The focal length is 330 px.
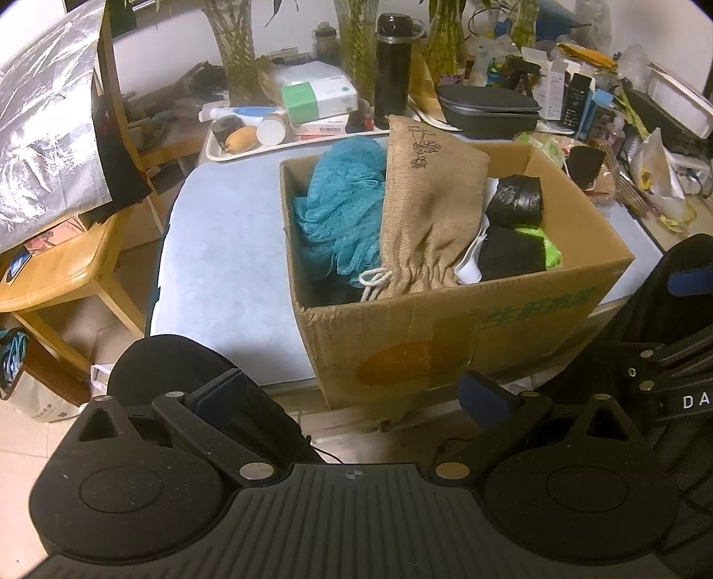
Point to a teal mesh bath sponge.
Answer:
[343, 201]

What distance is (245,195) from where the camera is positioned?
0.485 meters

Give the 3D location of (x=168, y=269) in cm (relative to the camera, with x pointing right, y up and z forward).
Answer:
(-26.3, 3.8, 41.8)

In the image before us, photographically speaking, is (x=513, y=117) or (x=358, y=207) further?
(x=513, y=117)

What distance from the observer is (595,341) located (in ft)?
1.084

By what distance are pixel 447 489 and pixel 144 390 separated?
0.230 meters

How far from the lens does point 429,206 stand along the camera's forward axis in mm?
203

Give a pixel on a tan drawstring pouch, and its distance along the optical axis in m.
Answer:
[428,209], 0.203 m

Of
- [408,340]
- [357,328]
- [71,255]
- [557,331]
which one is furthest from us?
[71,255]

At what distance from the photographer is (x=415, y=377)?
0.853 ft

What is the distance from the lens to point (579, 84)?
1.657ft

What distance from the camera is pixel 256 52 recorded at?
2.925 ft

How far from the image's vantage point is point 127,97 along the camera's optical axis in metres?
0.784

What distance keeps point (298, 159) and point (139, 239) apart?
1.091 meters

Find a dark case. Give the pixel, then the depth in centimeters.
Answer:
[490, 109], 51.1 centimeters

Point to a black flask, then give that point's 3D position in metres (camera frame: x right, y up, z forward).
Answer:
[392, 71], at (0.071, 0.401, 0.489)

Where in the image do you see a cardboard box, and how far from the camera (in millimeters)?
(446,339), 217 millimeters

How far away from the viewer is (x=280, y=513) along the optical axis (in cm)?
4.8

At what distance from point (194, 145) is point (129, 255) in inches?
21.47

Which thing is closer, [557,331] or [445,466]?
[445,466]

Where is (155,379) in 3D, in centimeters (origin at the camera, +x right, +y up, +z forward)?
(-14.7, -6.2, 20.9)

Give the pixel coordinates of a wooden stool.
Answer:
(58,263)
